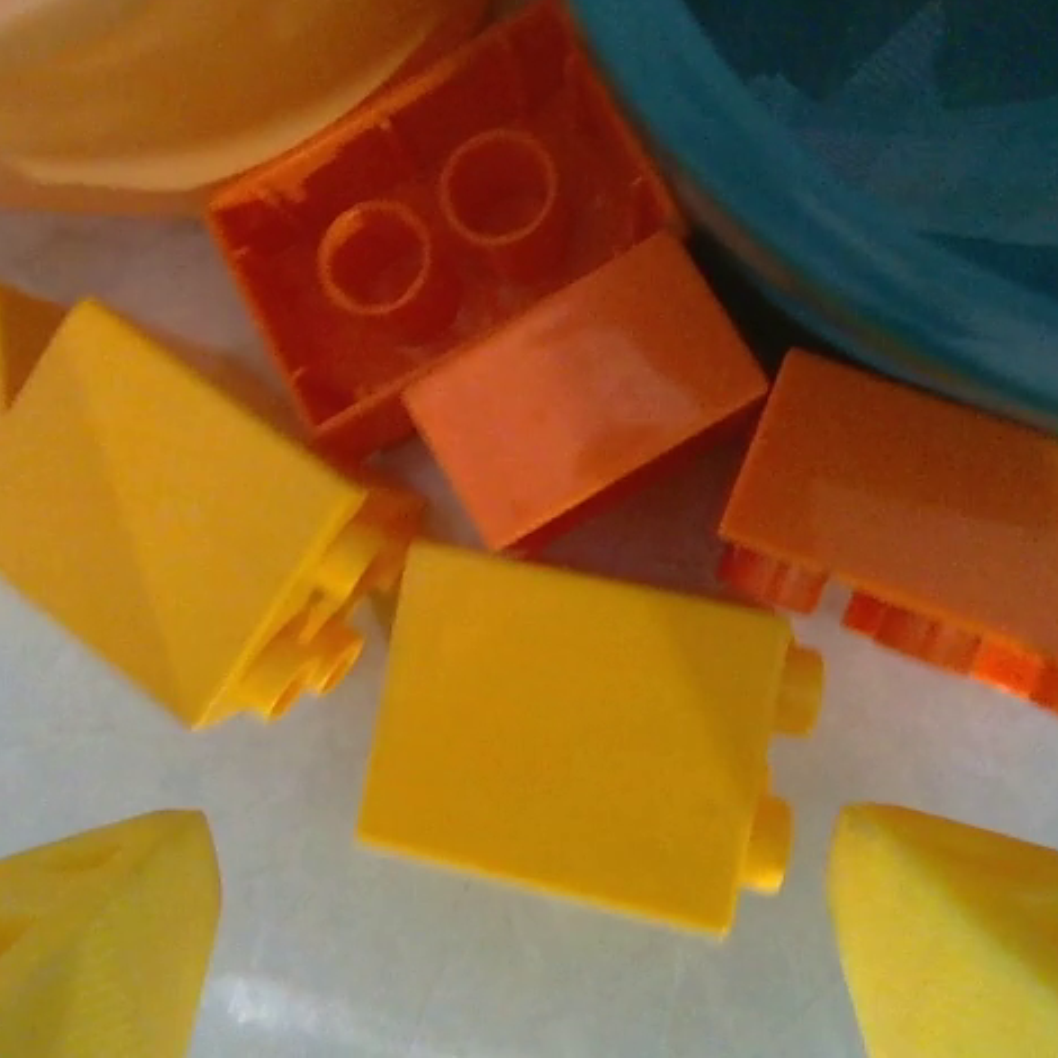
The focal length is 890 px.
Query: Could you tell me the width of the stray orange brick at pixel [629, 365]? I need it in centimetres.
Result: Looks like 1.9 centimetres.
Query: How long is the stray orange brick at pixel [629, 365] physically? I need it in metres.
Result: Around 0.031 metres long.
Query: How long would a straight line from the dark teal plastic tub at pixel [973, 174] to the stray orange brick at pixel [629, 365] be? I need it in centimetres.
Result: approx 5.8 centimetres
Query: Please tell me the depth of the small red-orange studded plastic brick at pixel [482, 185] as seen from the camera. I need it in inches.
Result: It's 4.0 inches away.
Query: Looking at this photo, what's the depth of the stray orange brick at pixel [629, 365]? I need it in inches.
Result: The stray orange brick at pixel [629, 365] sits about 3.4 inches away.
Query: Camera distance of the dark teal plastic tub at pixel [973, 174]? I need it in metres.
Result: Its depth is about 0.108 metres.
